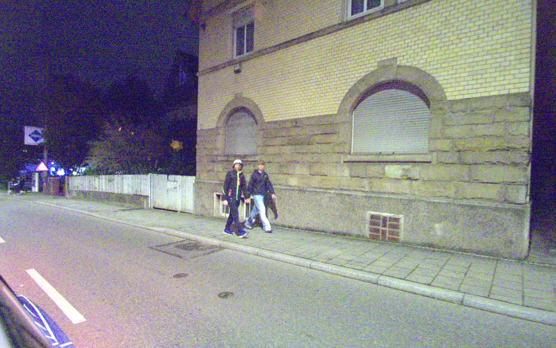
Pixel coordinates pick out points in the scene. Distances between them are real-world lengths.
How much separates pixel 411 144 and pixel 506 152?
1.56 metres

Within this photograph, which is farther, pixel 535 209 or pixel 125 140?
pixel 125 140

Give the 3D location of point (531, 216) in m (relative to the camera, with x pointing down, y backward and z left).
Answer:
(0.65, -4.62, -3.96)

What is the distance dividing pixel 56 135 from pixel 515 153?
32691 mm

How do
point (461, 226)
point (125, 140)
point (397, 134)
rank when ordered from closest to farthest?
1. point (461, 226)
2. point (397, 134)
3. point (125, 140)

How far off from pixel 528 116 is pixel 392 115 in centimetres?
220

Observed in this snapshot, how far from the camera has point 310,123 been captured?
24.2 feet

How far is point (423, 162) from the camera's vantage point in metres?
5.67

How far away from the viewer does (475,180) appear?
203 inches

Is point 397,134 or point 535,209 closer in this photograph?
point 535,209

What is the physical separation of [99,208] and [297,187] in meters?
11.0

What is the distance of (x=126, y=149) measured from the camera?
16.1 m

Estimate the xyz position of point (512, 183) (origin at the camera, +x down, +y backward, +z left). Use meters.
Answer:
(0.15, -4.80, -3.82)

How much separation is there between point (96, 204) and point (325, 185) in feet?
47.2

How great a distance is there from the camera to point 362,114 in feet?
22.1

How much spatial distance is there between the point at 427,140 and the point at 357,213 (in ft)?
6.64

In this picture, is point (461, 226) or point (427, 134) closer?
point (461, 226)

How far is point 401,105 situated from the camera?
6.17m

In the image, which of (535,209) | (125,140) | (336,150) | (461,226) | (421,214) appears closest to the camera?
(535,209)

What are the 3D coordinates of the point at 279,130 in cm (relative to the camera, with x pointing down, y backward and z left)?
(-115, -800, -4)

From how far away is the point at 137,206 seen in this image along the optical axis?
13442 millimetres

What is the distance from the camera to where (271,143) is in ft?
27.0

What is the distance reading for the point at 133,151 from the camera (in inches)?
646
